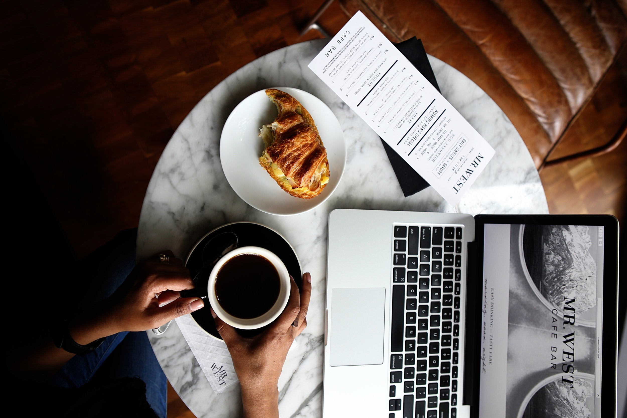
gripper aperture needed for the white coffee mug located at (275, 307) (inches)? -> 4.0 in
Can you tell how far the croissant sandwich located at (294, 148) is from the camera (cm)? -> 57.4 cm
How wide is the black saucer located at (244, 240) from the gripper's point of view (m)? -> 0.152 m
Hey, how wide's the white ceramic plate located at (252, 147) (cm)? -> 16.7 cm
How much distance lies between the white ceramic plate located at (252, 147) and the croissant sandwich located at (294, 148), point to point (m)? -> 0.062 m
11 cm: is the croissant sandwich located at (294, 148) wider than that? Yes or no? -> no
